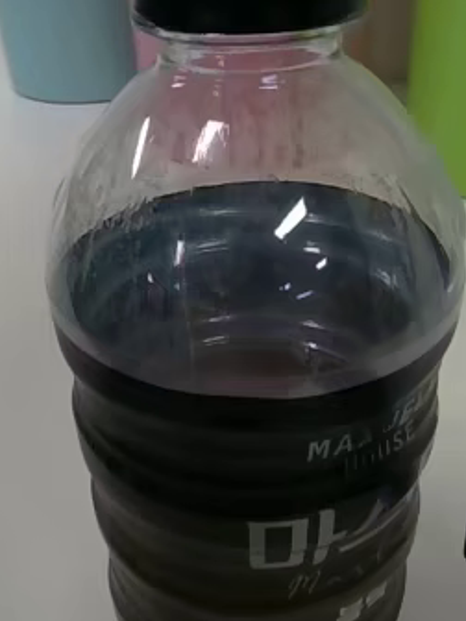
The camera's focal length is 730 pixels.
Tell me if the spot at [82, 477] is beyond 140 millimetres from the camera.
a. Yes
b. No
a.
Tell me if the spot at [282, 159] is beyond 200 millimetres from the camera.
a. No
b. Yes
a.
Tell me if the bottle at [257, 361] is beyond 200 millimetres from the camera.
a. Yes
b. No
b.
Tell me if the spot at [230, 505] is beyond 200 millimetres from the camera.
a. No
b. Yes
a.
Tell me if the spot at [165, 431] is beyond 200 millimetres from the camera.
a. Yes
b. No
b.
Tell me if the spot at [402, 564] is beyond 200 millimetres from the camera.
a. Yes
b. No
b.
